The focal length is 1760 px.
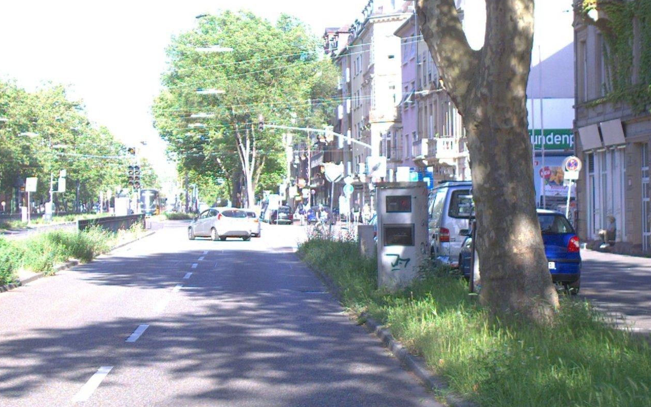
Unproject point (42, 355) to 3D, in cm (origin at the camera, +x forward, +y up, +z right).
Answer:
(1800, -156, -290)

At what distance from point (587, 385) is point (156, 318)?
1266 centimetres

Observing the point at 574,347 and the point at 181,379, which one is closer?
the point at 574,347

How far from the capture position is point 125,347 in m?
19.1

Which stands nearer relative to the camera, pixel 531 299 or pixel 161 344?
pixel 531 299

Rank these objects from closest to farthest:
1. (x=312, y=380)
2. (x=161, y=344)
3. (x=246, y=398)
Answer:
(x=246, y=398)
(x=312, y=380)
(x=161, y=344)

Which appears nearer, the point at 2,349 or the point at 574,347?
the point at 574,347

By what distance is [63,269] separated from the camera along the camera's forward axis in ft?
119

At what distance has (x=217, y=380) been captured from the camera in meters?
15.8

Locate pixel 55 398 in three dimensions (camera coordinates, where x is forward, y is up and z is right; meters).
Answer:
(14.15, -1.56, -2.18)

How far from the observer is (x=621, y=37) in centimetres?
5651

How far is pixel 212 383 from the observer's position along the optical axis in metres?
15.4

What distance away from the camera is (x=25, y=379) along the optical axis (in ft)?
51.3

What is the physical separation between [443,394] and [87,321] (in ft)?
32.5

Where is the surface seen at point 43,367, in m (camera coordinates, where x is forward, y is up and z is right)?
(16.73, -1.56, -2.69)

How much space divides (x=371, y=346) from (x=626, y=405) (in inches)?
380

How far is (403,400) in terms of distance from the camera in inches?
563

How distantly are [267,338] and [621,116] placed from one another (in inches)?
1496

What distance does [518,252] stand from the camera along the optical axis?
55.6 feet

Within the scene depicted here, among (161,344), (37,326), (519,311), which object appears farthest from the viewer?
(37,326)

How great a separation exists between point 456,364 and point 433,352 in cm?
147

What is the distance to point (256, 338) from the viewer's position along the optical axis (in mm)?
20939

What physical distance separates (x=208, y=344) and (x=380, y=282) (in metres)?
9.09
